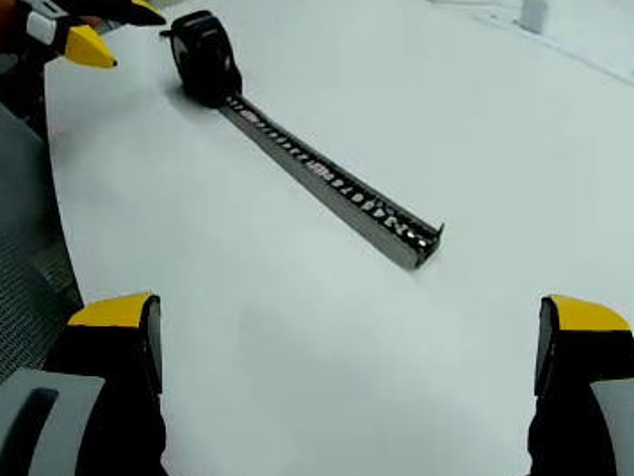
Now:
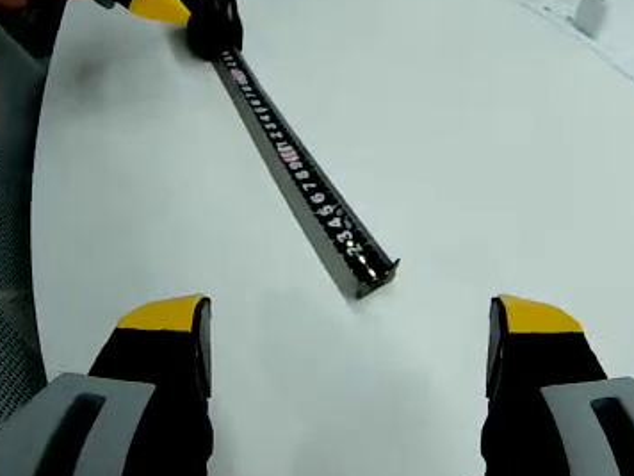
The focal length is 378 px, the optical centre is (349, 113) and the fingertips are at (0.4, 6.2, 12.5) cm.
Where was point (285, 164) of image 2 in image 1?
[322, 180]
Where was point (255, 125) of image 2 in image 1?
[281, 153]
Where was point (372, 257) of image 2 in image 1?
[419, 230]
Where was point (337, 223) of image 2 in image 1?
[381, 213]
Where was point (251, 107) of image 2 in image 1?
[273, 141]
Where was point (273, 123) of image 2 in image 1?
[295, 148]
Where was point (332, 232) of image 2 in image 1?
[379, 221]
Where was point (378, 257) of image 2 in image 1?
[422, 228]
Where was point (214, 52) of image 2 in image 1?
[219, 100]
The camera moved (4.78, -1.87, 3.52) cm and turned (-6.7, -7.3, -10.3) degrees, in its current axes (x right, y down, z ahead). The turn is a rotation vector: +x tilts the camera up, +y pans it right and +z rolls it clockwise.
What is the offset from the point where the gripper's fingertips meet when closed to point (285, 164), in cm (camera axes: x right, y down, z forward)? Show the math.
Same point in image 1: (322, 180)
Lens distortion: small
Corrected for the turn = (322, 180) rotated by (6.7, 7.3, 10.3) degrees = (363, 134)
Parallax in x = 363 − 285 = 78 px
Pixels from centre = 363 − 349 = 14 px
Depth = (focal length × move right − pixels from centre × move ahead) ÷ parallax = (378 × 4.78 − 14 × 3.52) ÷ 78 = (1806.84 − 49.28) ÷ 78 = 1757.56 ÷ 78 = 22.5 cm
Right of the camera = (x − centre x) × depth ÷ focal length = (285 − 349) × 22.5 ÷ 378 = -3.8 cm
Down from the camera = (y − centre y) × depth ÷ focal length = (164 − 113) × 22.5 ÷ 378 = 3.0 cm
From the fingertips = (right, down, depth) − fingertips = (-3.8, 3.0, 22.5) − (0.4, 6.2, 12.5) = (-4.2, -3.2, 10.0) cm
Would the fingertips close on that exact spot? no
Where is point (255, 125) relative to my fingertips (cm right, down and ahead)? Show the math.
Same point in image 1: (281, 153)
Lens distortion: small
Corrected for the turn = (281, 153) rotated by (6.7, 7.3, 10.3) degrees = (328, 100)
Parallax in x = 328 − 255 = 73 px
Pixels from centre = 328 − 349 = -21 px
Depth = (focal length × move right − pixels from centre × move ahead) ÷ parallax = (378 × 4.78 − (-21) × 3.52) ÷ 73 = (1806.84 − (-73.92)) ÷ 73 = 1880.76 ÷ 73 = 25.8 cm
Right of the camera ≈ -6.6 cm
Down from the camera ≈ 0.9 cm
From the fingertips = (right, down, depth) − fingertips = (-6.6, 0.9, 25.8) − (0.4, 6.2, 12.5) = (-7.0, -5.3, 13.3) cm
Would the fingertips close on that exact spot? no
